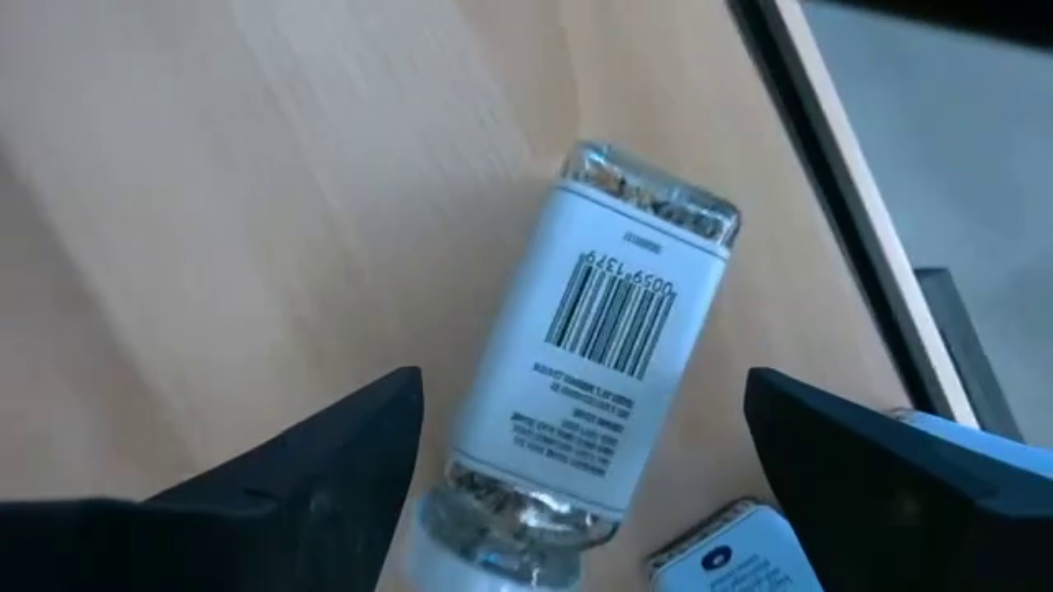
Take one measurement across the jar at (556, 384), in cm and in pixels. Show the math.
True size ≈ 4.1 cm
Opposite edges: (484, 354), (660, 427)
Size in pixels = √((660 - 484)² + (427 - 354)²) = 191 px
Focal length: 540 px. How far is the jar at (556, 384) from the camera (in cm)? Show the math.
Depth = focal length · true size / size in pixels = 540 · 4.1 / 191 = 11.6 cm
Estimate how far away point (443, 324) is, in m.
0.15
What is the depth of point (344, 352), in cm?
15.1
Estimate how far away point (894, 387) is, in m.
0.17
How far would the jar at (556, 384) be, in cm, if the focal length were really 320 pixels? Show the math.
Depth = focal length · true size / size in pixels = 320 · 4.1 / 191 = 6.9 cm
